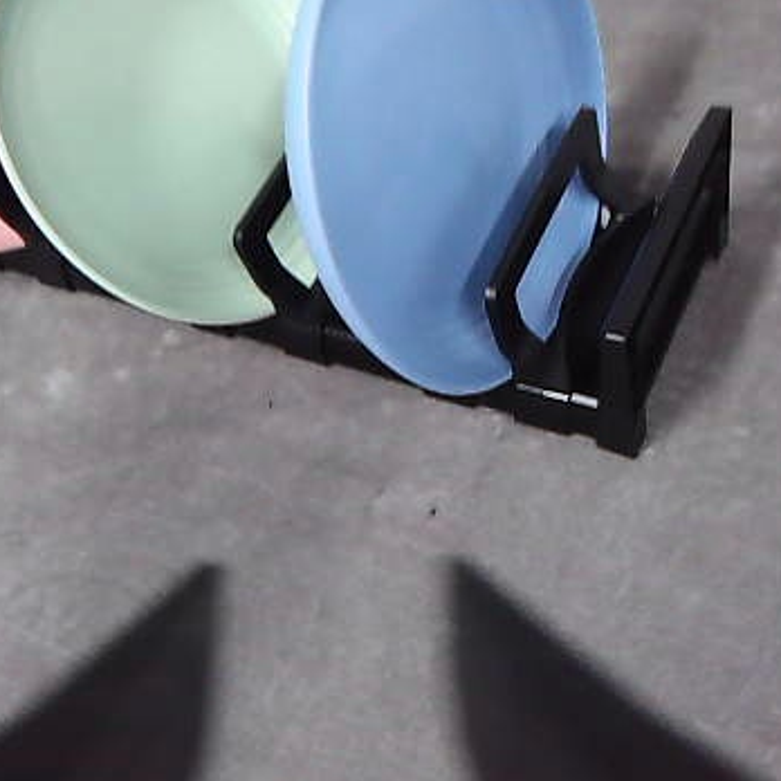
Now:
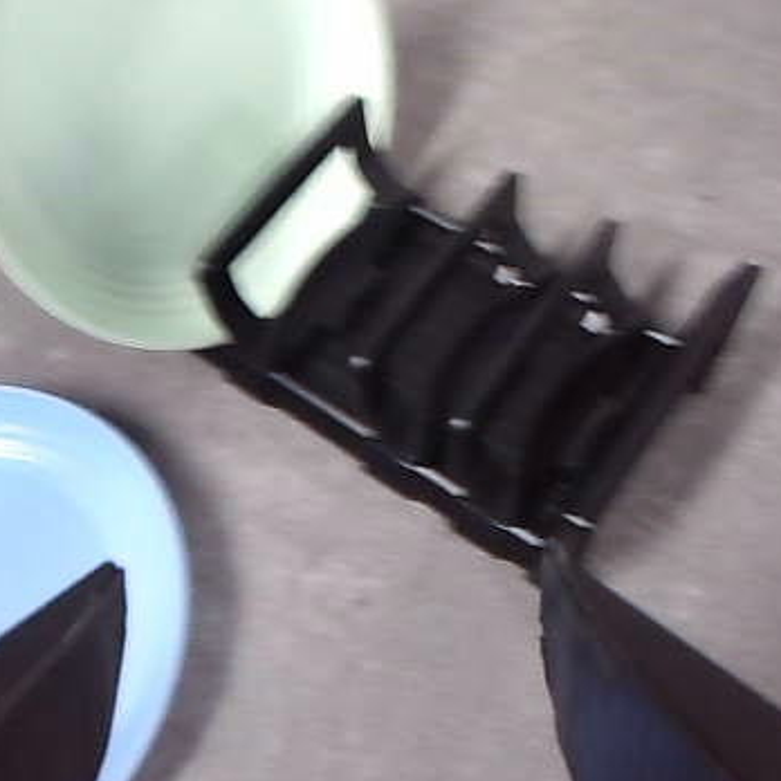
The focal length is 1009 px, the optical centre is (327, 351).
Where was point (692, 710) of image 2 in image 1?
on the gripper
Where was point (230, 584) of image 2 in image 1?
[308, 524]
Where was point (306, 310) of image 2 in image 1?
hidden
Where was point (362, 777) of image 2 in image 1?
hidden
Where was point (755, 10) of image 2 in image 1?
out of view
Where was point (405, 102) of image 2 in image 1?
hidden
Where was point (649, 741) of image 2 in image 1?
on the gripper
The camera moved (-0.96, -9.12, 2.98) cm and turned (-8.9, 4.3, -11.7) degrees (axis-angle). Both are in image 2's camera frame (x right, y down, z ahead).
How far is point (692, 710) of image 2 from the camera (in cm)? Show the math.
Match in image 1: it moves with the camera, so can't triangulate
Estimated depth ≈ 8.4 cm
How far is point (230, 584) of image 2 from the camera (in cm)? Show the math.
Match in image 1: (308, 524)
Lens distortion: small
With the camera's turn undone = (308, 524) rotated by (8.9, -4.3, 11.7) degrees = (215, 352)
Disparity in y = 352 - 584 = -232 px
Pixels from centre = 352 - 351 = 1 px
Depth = (focal length × move down - pixels from centre × move ahead) / disparity = (1009 × (-9.12) - 1 × 2.98) / (-232) = (-9202.08 - 2.98) / (-232) = -9205.06 / (-232) = 39.7 cm
